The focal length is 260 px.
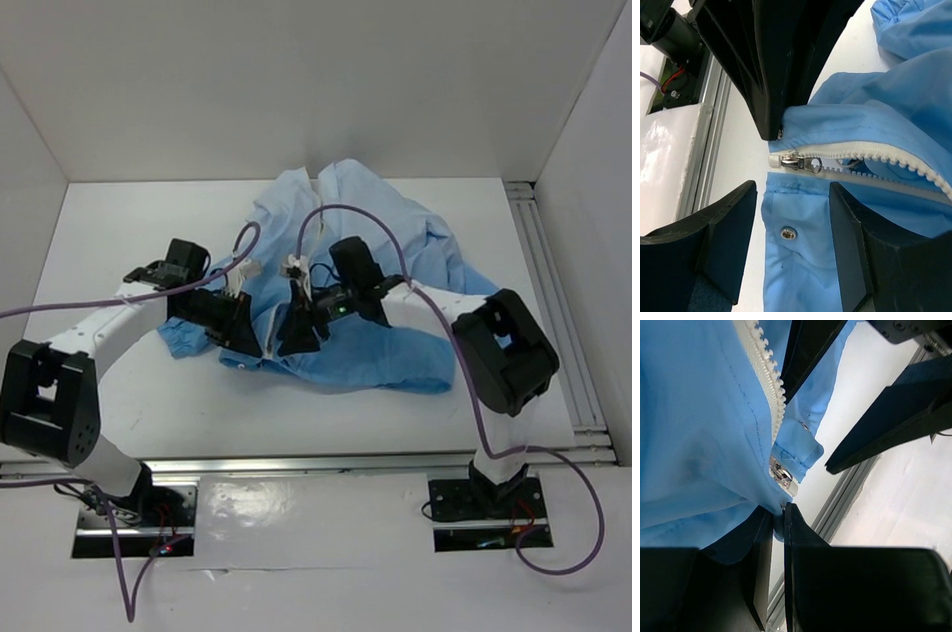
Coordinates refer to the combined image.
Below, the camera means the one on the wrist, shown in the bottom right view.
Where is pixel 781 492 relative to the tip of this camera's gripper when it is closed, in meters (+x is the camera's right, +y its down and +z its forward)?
(0.002, -0.009, -0.011)

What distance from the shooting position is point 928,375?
0.382 ft

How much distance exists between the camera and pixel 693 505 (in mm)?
143

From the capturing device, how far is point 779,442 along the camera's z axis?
6.97 inches

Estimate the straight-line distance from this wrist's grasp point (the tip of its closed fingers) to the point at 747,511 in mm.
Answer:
19

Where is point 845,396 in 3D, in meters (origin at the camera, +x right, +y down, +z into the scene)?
(0.062, -0.099, 0.321)

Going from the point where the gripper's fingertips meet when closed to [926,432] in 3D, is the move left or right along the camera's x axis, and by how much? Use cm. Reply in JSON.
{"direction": "right", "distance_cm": 6.8}

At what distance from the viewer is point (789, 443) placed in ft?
0.584

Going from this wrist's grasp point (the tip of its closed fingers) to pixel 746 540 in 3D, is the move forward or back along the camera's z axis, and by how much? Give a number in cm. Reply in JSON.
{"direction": "back", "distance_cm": 6.1}

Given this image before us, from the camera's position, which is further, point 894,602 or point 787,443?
point 787,443

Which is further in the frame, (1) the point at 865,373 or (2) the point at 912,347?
(2) the point at 912,347

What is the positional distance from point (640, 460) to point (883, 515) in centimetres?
38.5

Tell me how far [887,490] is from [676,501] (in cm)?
35.4

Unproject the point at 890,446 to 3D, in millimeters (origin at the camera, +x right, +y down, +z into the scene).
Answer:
(46, -14, 126)

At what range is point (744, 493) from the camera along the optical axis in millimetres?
120

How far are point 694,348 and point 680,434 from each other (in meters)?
0.037

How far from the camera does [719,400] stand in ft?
0.318

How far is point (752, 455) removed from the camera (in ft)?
0.353

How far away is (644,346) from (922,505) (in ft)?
1.808

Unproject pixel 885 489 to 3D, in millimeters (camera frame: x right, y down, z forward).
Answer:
(146, 23, 417)

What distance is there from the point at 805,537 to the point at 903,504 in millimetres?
425

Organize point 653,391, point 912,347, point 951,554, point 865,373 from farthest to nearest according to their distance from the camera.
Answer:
point 951,554 > point 912,347 > point 865,373 > point 653,391

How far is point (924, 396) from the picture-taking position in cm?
11.1

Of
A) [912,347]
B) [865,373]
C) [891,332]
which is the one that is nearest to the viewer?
[891,332]

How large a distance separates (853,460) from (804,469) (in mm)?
48

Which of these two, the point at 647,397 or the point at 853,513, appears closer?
the point at 647,397

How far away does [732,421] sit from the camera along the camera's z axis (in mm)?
100
